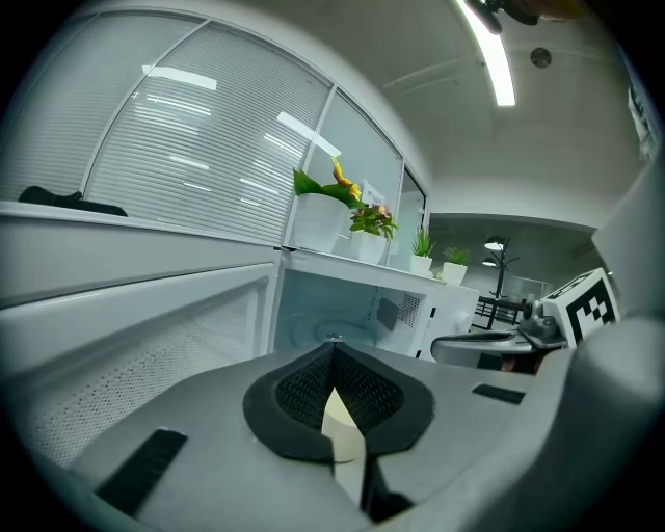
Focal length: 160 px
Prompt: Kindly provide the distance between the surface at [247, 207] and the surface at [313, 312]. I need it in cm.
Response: 60.9cm

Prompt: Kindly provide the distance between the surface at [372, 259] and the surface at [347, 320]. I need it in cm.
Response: 26.6cm

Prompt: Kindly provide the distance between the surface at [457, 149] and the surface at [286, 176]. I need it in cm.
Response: 288.2cm

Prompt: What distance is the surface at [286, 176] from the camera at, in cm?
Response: 79.0cm

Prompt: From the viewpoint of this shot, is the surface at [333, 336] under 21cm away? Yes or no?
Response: no

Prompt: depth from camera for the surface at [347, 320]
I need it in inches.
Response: 20.4in

